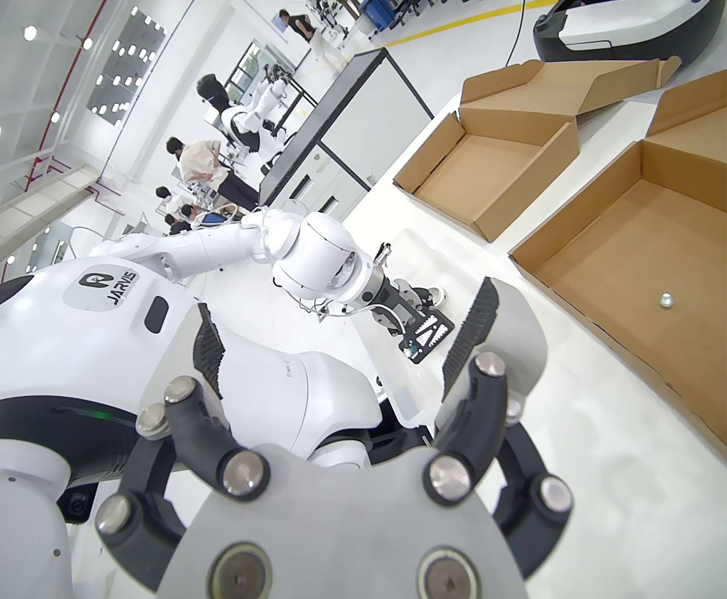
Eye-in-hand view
How far is the surface at <510, 219> from where the picture was taken? Give it in centimeters. 46.0
For this photo, is the surface at <157, 106> or the surface at <277, 433> closer to the camera? surface at <277, 433>
distance from the surface at <277, 433> to the surface at <510, 219>? Give it in centimeters. 52.8
Which is nearer in depth, the surface at <274, 13> or the surface at <500, 138>? surface at <500, 138>
please estimate depth for the surface at <502, 151>
Give it in centimeters. 55.5
What depth does the camera see the surface at <305, 211> at? Give it in centimeters. 106.7
